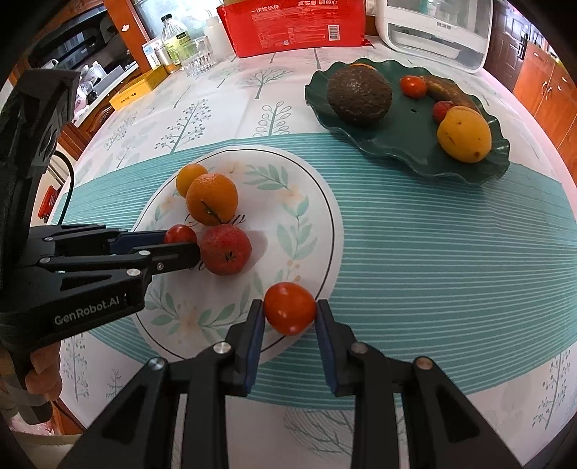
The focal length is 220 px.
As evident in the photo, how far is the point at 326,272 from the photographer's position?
0.470ft

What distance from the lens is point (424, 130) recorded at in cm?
17.0

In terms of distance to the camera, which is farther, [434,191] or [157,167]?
[157,167]

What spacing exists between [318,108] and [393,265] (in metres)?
0.155

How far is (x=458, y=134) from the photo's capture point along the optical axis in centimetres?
12.5

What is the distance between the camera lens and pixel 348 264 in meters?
0.143

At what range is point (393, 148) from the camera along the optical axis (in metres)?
0.162

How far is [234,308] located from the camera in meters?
0.144

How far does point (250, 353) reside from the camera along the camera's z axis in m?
0.080

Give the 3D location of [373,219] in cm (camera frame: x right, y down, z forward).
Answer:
(6.1, -2.1, 15.2)

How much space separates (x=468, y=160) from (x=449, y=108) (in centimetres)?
7.0

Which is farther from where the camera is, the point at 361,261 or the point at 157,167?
the point at 157,167

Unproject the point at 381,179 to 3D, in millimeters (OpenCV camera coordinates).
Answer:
(75, -56, 164)

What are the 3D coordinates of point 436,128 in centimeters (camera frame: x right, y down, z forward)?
(15.7, -12.7, 16.9)

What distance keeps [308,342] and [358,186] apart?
12.1cm

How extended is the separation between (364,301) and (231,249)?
90 mm

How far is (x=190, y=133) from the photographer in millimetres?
238

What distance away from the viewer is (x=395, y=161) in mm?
169

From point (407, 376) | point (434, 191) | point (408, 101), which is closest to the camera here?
point (407, 376)

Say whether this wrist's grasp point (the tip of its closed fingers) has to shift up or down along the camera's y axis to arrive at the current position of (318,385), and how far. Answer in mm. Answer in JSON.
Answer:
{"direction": "down", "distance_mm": 48}

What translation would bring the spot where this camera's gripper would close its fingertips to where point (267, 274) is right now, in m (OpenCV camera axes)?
(-0.016, -0.018, 0.020)

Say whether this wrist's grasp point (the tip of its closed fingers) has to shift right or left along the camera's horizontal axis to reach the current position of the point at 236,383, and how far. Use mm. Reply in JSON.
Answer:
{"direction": "left", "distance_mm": 20}

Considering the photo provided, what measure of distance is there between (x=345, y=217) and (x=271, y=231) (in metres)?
0.055

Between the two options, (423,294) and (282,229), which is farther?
(282,229)

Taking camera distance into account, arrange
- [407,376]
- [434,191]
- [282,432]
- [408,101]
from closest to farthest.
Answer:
[407,376] < [282,432] < [434,191] < [408,101]

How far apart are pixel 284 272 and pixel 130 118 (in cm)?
50.9

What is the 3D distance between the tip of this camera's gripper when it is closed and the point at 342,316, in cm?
3.3
